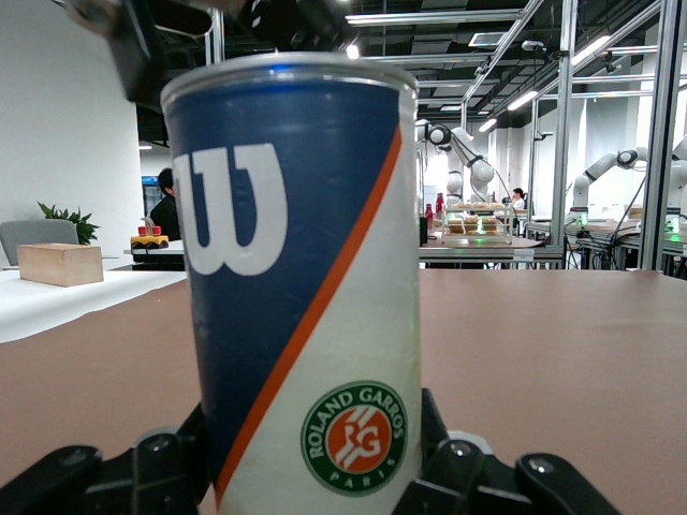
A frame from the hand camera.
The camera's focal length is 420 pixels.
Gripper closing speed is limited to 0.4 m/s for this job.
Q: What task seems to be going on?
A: A gripper seems to be grasping a tennis ball can at a table.
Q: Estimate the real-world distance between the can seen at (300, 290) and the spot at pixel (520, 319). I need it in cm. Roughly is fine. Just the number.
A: 63
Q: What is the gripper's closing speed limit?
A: The closing speed limit is 0.4 m/s.
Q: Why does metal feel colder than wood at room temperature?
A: Metal conducts heat away from your skin faster than wood does.
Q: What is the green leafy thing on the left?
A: A plant.
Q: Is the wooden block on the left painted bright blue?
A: No, it is a light, natural wood color.
